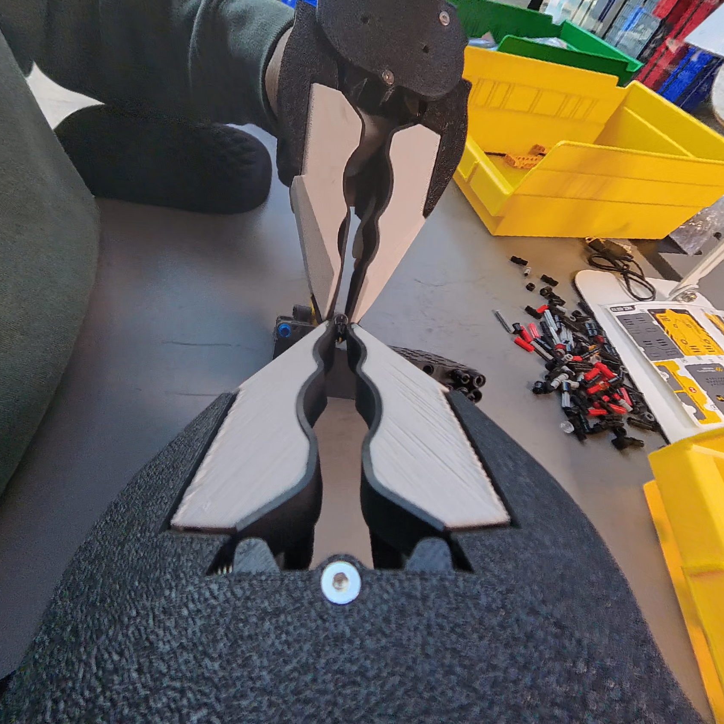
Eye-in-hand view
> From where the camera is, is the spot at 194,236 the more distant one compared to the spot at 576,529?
yes
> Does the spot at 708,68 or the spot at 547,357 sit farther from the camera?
the spot at 708,68
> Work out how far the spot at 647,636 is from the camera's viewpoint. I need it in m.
0.052 m
